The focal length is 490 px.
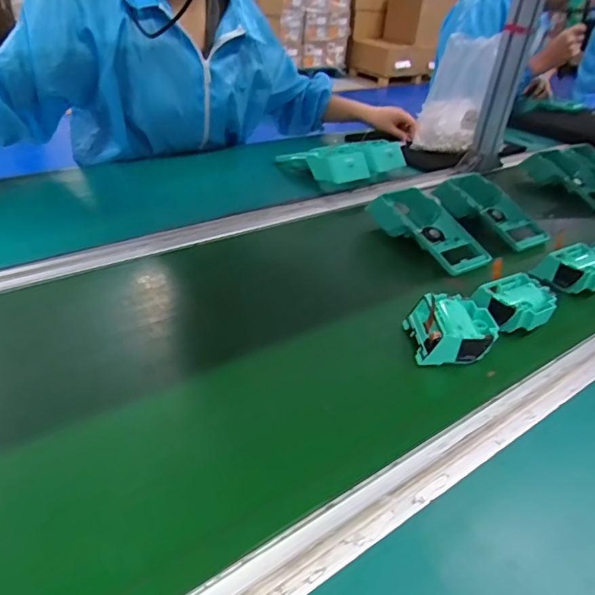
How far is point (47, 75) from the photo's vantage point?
2.471 feet

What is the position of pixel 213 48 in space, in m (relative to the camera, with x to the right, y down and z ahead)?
(-0.151, -0.450, 0.880)

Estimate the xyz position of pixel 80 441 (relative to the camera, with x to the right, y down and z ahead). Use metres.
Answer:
(-0.350, 0.232, 0.784)

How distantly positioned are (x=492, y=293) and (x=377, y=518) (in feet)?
1.000

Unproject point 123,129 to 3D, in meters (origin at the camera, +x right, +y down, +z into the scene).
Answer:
(-0.306, -0.295, 0.857)

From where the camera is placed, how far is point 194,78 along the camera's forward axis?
0.858 m

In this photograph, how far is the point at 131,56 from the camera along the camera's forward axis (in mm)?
804

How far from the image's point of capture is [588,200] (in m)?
0.908

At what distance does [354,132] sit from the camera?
3.653ft

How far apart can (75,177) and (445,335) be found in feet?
2.391

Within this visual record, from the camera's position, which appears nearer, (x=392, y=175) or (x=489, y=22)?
(x=392, y=175)

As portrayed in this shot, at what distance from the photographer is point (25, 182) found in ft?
2.767

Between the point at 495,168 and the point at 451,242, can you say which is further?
the point at 495,168

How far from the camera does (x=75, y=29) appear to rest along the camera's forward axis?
75.3 centimetres

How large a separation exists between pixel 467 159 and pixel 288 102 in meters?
0.412

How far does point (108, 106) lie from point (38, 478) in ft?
2.016

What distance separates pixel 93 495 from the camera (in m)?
0.766

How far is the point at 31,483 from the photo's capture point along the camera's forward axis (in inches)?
29.11

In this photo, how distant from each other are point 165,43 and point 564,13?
1263mm

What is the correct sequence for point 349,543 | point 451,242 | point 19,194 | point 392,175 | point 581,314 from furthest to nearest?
point 392,175 > point 19,194 > point 451,242 > point 581,314 > point 349,543

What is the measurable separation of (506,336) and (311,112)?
751 millimetres

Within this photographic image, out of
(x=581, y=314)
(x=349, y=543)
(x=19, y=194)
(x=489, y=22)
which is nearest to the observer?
(x=349, y=543)

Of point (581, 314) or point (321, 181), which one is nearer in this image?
point (581, 314)
